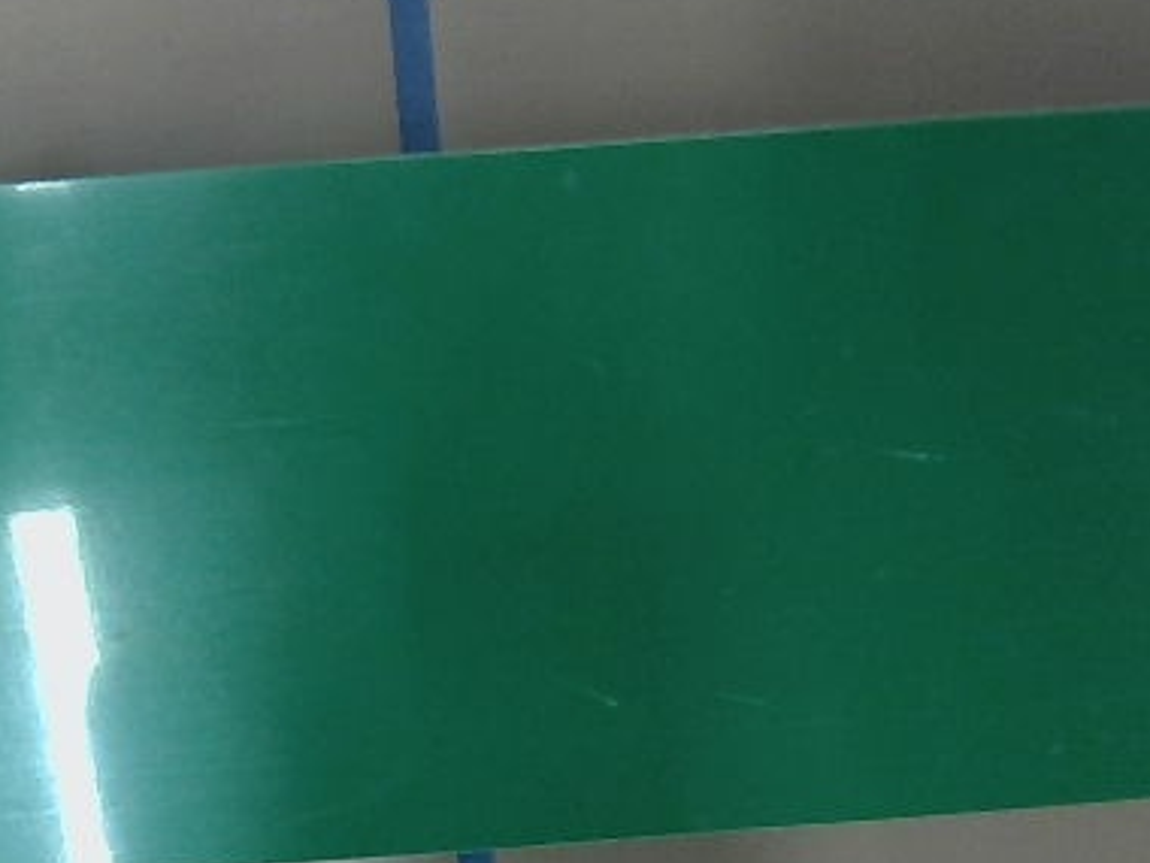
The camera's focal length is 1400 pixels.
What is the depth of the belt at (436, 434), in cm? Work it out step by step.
Actual size ≈ 14.9 cm
Opposite edges: (414, 161), (471, 846)
Size in the image = sqrt((471 - 414)^2 + (846 - 161)^2) = 687 px
Distance = focal length * actual size / size in the image = 1400 * 14.9 / 687 = 30.4 cm
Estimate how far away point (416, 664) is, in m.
0.311
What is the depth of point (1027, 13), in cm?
35.1
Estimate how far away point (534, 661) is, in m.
0.311
